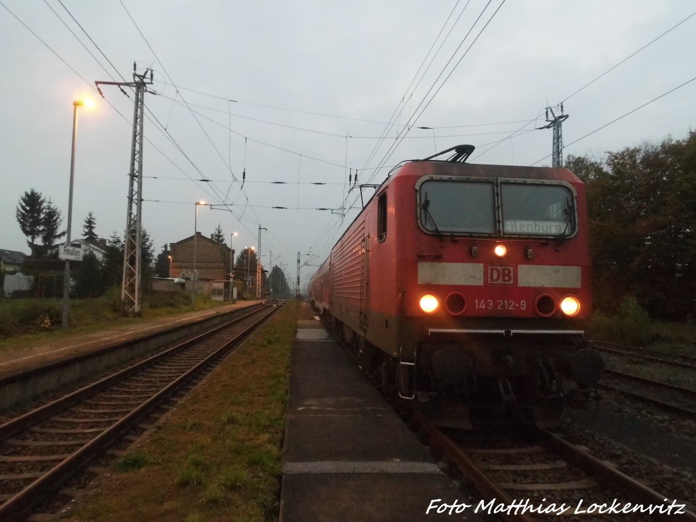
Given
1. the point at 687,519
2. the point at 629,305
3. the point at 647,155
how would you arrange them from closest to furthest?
the point at 687,519 → the point at 629,305 → the point at 647,155

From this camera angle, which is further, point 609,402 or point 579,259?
point 609,402

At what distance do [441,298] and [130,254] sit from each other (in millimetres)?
19151

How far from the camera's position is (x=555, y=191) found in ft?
20.5

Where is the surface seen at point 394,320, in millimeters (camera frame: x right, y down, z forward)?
(528, 681, 5805)

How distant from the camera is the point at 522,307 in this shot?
5.75m

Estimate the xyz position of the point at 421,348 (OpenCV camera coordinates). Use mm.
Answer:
(819, 973, 5609)

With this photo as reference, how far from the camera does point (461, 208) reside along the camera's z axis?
19.8 feet

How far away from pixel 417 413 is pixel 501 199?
3.05 metres

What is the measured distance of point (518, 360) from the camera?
219 inches

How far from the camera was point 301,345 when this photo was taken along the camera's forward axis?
53.6 feet

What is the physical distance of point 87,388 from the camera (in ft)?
28.1

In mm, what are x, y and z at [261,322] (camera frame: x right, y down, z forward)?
(-4610, 3306, 27125)

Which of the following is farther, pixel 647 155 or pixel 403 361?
pixel 647 155

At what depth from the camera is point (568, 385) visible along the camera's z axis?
7.12m

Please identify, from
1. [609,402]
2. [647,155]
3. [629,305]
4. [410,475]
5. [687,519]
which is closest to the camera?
[687,519]

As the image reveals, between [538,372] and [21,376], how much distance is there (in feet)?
25.5

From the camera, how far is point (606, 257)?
2497cm

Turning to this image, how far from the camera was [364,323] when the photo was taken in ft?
27.5

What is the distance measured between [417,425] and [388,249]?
7.98 ft

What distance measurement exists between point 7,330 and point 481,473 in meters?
16.2

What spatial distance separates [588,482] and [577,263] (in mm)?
2426

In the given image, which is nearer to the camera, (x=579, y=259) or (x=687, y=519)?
(x=687, y=519)
